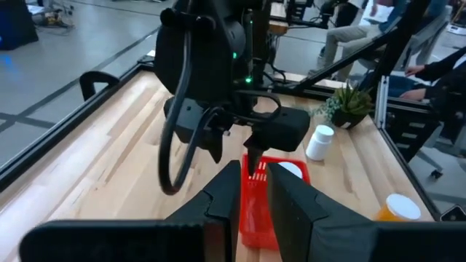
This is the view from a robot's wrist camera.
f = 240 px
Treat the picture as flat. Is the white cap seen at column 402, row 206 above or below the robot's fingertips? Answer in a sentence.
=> In the picture, the white cap seen at column 402, row 206 is below the robot's fingertips.
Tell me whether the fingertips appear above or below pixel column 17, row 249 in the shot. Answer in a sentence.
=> In the shot, the fingertips are above pixel column 17, row 249.
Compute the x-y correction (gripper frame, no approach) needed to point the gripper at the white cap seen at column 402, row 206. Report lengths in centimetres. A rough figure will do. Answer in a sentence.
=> Aligning the claw with the white cap seen at column 402, row 206 in the end effector's frame takes 24 centimetres to the right and 17 centimetres down.
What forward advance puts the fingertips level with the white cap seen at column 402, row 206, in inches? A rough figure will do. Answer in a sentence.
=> Counting only the direction the gripper points, the white cap seen at column 402, row 206 is ahead of the jaw tips by 8 inches.
